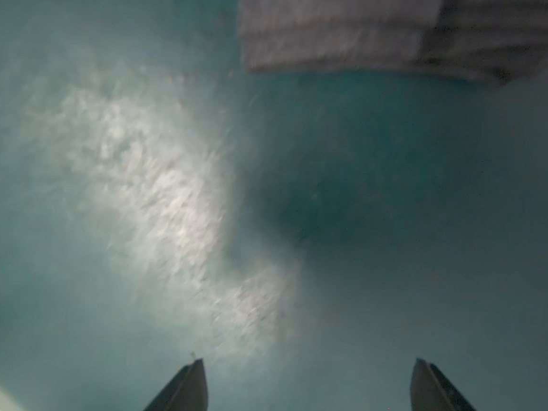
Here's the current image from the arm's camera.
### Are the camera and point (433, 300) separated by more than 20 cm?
No.

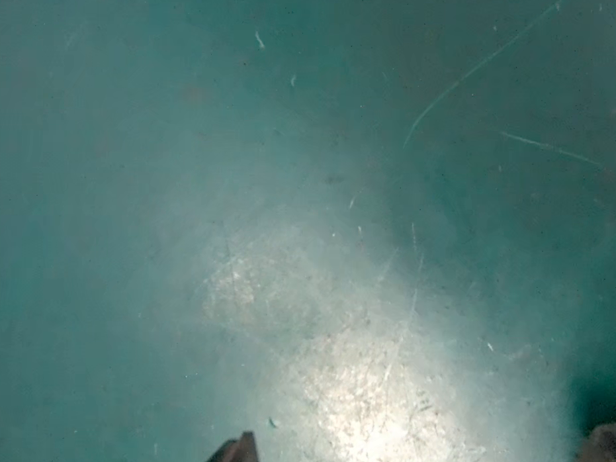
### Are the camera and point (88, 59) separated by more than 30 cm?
No.

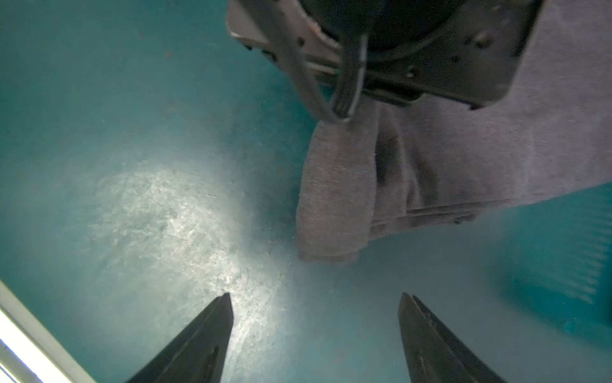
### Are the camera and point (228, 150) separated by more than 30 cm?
No.

